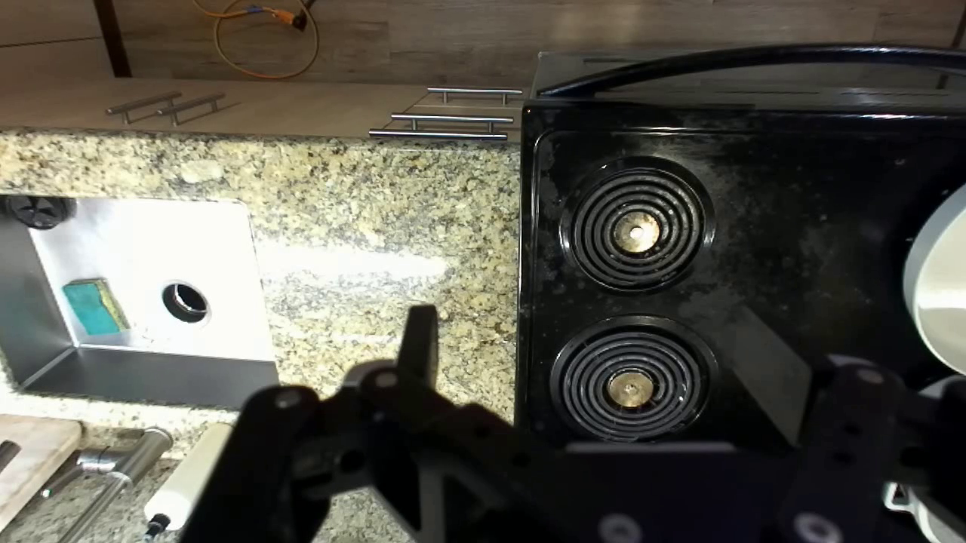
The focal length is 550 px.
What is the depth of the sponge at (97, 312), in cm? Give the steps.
Actual size ≈ 11.4 cm
Opposite edges: (82, 280), (108, 333)
Size in the image = √((108 − 82)² + (333 − 280)²) = 59 px
Distance from the camera = focal length × actual size ÷ size in the image = 550 × 11.4 ÷ 59 = 106.3 cm
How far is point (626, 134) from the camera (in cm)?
64.6
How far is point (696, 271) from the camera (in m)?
0.720
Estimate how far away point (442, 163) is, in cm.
73.0
